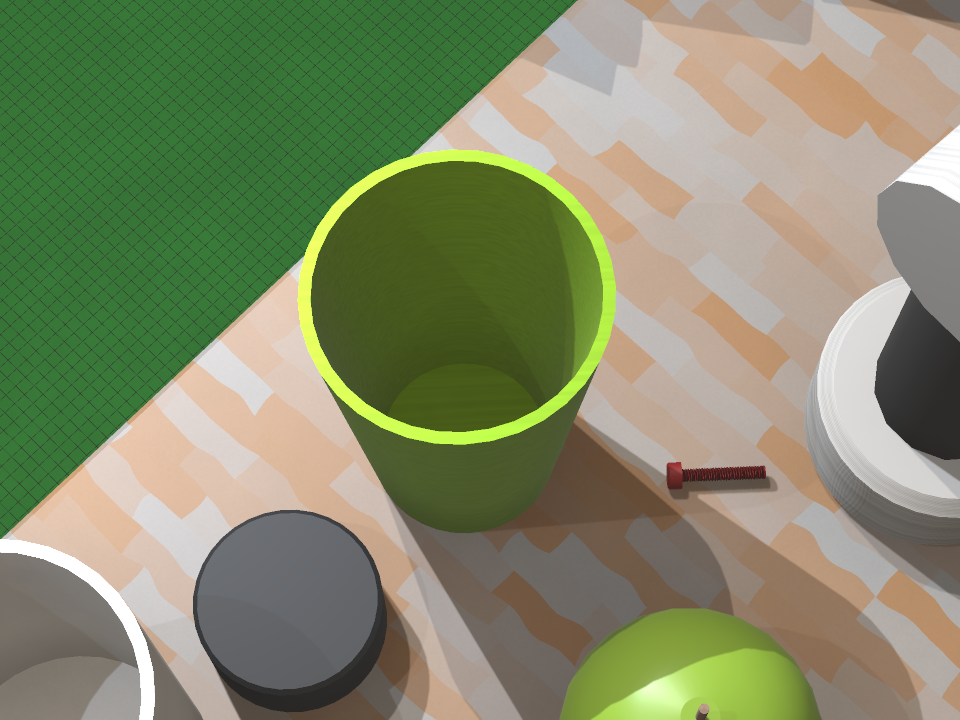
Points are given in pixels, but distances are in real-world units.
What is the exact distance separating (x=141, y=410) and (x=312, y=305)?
0.128 m

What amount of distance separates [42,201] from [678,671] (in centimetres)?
104.4

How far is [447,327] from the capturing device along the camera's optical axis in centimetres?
59.0

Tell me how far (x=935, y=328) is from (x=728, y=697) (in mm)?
102

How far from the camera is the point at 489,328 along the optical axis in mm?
589

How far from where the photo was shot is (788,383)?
0.613 metres

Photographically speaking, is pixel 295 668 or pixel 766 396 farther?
pixel 766 396

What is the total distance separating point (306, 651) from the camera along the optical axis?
56.1cm

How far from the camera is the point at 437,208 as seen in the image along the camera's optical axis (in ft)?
1.744

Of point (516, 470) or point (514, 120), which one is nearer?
point (516, 470)

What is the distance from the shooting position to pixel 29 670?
0.582 meters

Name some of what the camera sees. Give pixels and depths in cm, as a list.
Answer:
- bolt (709, 474): 59.8 cm

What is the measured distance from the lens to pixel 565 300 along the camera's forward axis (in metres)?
0.542

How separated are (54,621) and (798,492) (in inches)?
8.19

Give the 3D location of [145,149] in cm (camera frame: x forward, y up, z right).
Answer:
(150.1, 14.8, -23.5)

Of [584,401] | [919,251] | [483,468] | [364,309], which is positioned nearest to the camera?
[919,251]

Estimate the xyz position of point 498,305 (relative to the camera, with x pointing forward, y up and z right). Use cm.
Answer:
(57.5, 1.5, 0.5)

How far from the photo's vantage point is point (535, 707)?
581mm
